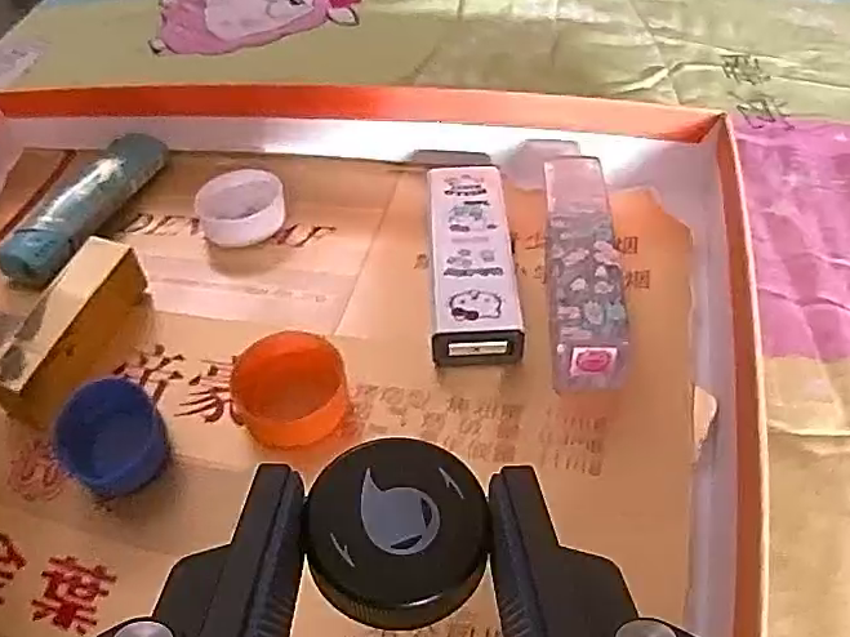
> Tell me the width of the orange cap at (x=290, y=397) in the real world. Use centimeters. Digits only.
3.0
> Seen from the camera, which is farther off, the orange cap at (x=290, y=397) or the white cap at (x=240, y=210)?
white cap
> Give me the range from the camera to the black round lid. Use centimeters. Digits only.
11.6
